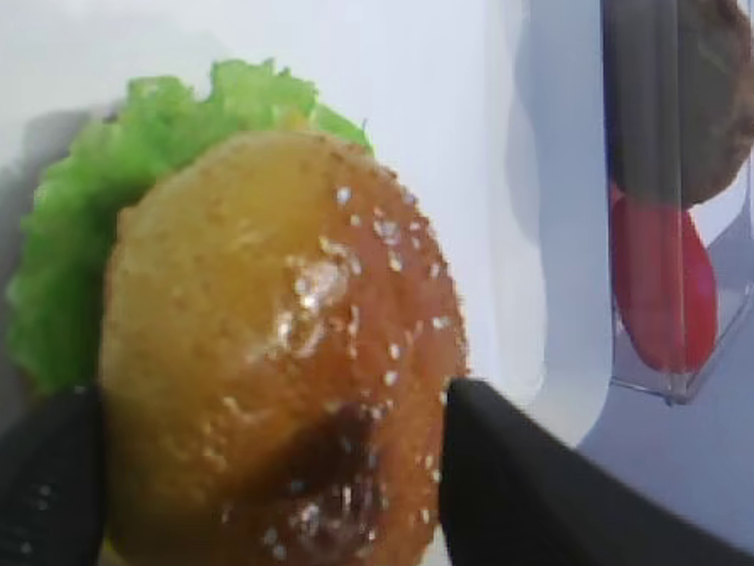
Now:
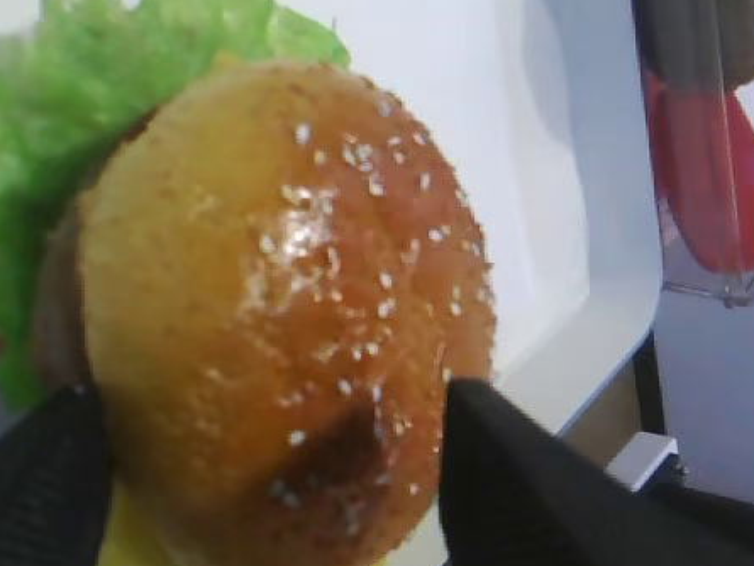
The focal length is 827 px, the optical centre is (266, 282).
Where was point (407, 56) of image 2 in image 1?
[409, 152]
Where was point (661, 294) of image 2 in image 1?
[609, 388]
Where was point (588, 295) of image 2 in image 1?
[544, 382]
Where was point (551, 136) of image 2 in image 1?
[522, 232]
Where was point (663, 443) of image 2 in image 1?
hidden
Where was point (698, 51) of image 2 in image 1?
[660, 170]
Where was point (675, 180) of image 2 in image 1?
[629, 283]
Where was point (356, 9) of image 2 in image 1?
[371, 106]
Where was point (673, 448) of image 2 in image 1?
hidden
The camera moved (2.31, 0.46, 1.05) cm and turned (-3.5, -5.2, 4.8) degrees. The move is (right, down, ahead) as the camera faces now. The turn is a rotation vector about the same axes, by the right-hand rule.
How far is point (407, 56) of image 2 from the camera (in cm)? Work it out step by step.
Match in image 1: (409, 152)
Lens distortion: small
Without the rotation = (409, 152) rotated by (3.5, 5.2, -4.8) degrees = (476, 81)
Disparity in x = 476 − 407 = 69 px
Pixels from centre = 476 − 266 = 210 px
Depth = (focal length × move right − pixels from centre × move ahead) ÷ disparity = (827 × 2.31 − 210 × 1.05) ÷ 69 = (1910.37 − 220.5) ÷ 69 = 1689.87 ÷ 69 = 24.5 cm
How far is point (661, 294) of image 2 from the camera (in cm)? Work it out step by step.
Match in image 1: (609, 388)
Lens distortion: small
Without the rotation = (609, 388) rotated by (3.5, 5.2, -4.8) degrees = (705, 307)
Disparity in x = 705 − 661 = 44 px
Pixels from centre = 705 − 266 = 439 px
Depth = (focal length × move right − pixels from centre × move ahead) ÷ disparity = (827 × 2.31 − 439 × 1.05) ÷ 44 = (1910.37 − 460.95) ÷ 44 = 1449.42 ÷ 44 = 32.9 cm
